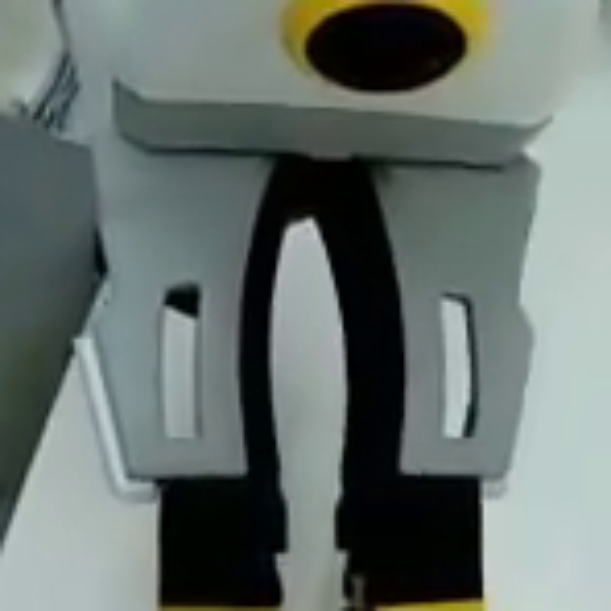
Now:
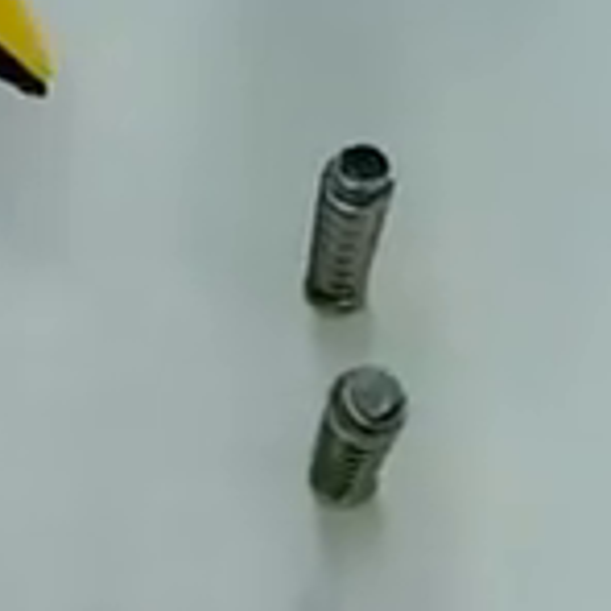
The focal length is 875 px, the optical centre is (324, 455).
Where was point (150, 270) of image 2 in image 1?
out of view
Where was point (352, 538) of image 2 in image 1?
out of view
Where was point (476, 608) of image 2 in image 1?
out of view
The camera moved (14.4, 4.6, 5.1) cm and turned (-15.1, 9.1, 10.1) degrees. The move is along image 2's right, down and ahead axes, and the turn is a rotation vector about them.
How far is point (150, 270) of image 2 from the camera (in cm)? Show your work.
In image 1: out of view, so can't triangulate
Depth ≈ 22.7 cm
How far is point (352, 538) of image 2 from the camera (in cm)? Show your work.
In image 1: out of view, so can't triangulate
Depth ≈ 21.2 cm
